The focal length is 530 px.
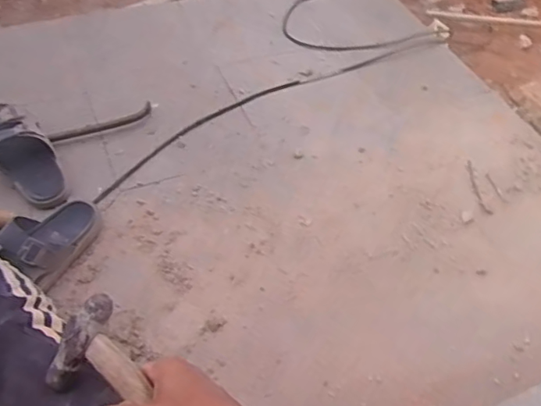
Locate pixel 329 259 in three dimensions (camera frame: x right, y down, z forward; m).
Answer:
(0.103, 0.099, 0.936)

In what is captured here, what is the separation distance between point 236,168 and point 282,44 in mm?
440

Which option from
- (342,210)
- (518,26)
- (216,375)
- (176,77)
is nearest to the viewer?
(216,375)

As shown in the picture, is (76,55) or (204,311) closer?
(204,311)

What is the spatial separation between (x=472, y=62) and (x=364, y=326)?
0.96 meters

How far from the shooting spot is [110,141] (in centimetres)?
106.3

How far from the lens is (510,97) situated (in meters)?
1.39

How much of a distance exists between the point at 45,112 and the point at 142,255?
0.43 metres

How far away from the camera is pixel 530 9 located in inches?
69.13

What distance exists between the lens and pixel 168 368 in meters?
0.44

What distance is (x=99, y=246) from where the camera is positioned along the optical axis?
911mm

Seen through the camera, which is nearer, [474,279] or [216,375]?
[216,375]

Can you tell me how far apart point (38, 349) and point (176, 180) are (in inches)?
20.35

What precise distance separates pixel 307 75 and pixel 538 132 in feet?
1.83

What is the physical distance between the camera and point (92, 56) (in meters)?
1.22

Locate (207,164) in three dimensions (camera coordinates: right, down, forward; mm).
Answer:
(-126, -78, 1051)

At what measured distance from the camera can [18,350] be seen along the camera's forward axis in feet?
1.77

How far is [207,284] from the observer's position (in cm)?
89.1

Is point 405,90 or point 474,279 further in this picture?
point 405,90

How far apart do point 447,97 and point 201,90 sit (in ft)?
1.91

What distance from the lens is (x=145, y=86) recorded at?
1.18 metres

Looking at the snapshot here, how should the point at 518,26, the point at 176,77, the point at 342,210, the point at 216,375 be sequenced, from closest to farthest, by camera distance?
1. the point at 216,375
2. the point at 342,210
3. the point at 176,77
4. the point at 518,26

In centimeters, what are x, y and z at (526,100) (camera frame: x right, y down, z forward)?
(67.7, -27.2, 137.7)
